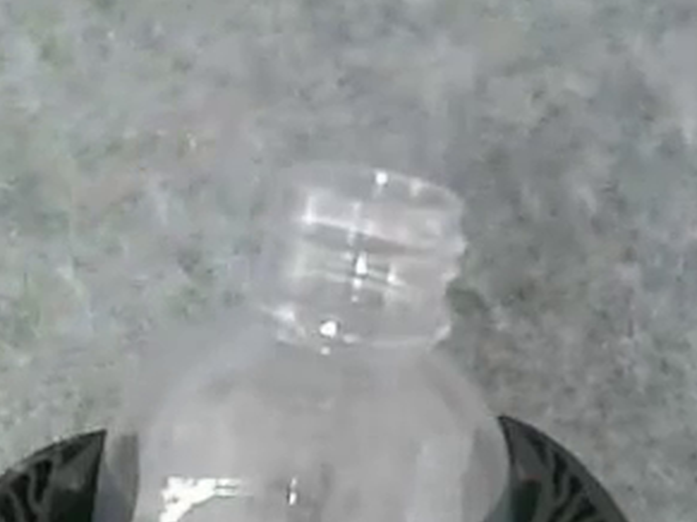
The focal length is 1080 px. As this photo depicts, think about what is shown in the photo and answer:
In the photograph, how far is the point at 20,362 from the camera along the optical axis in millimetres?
199

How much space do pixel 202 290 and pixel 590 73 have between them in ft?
0.288

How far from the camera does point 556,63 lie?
0.719 ft

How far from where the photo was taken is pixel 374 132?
8.43 inches

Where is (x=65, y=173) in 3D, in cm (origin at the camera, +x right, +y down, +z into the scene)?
(-5.5, -1.7, 20.9)

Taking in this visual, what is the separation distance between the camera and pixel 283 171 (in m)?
0.211

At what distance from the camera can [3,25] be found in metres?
0.217

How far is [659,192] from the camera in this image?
0.213 meters

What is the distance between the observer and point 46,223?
0.677 ft

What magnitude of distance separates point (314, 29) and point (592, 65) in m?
0.055

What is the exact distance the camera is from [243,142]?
21.2cm

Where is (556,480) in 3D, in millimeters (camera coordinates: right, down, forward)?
(23, 24, 123)

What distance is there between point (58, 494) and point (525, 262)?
4.52 inches

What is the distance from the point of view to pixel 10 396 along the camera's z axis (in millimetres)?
197

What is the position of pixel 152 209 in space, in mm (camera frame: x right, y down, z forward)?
(-38, -10, 208)

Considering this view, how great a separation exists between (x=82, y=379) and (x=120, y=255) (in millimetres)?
25

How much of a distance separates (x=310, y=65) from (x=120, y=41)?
0.126 ft

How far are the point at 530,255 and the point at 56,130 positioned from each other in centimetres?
9.5
